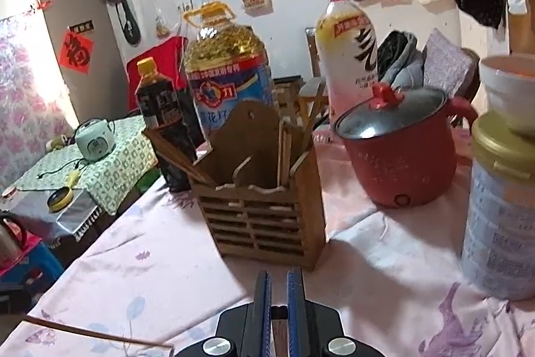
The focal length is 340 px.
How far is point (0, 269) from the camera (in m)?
1.06
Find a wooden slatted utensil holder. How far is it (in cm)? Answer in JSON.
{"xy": [262, 207], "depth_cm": 38.6}
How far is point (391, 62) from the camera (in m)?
1.15
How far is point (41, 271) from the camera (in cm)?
122.2
